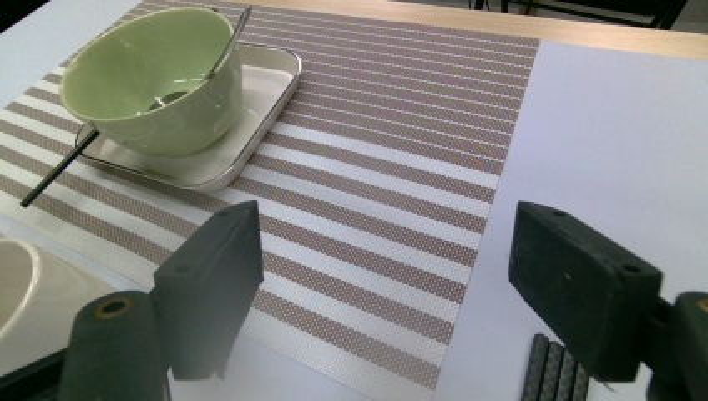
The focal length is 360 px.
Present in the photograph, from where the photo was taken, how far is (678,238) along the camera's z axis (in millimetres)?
199

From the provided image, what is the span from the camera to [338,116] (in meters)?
0.285

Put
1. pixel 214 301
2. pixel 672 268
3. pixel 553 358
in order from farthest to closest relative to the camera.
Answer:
pixel 672 268 → pixel 553 358 → pixel 214 301

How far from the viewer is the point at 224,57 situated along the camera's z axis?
23.0 cm

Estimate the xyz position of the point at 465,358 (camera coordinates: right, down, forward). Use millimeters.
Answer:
(56, 79, 180)

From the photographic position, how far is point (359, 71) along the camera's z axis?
313 mm

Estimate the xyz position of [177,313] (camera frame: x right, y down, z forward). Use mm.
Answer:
(-32, 21, 65)

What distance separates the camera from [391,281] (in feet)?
0.679

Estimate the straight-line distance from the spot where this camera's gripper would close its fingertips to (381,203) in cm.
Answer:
12.5

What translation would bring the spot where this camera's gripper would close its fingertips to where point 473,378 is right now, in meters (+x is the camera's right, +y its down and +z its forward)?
(0.049, 0.080, 0.063)

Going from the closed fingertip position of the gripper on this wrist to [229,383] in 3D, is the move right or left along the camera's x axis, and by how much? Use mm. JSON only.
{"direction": "left", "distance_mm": 73}

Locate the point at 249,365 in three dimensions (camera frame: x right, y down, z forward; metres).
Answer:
(-0.055, 0.088, 0.192)

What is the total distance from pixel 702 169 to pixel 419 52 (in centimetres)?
21.2

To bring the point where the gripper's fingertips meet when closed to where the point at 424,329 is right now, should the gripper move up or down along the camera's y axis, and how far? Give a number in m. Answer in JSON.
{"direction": "down", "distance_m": 0.062}

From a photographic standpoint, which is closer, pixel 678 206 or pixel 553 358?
pixel 553 358

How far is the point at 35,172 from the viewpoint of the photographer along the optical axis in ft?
0.968

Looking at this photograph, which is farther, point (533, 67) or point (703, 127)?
point (533, 67)

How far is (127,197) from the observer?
10.54 inches

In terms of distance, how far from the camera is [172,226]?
0.248 meters

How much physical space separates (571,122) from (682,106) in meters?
0.074

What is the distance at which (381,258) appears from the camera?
21.5 centimetres

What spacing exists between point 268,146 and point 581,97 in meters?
0.236

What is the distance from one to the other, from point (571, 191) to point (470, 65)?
5.31 inches

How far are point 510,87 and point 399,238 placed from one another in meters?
0.155

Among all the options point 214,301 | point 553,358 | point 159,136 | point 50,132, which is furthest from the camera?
point 50,132

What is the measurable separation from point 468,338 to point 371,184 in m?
0.111
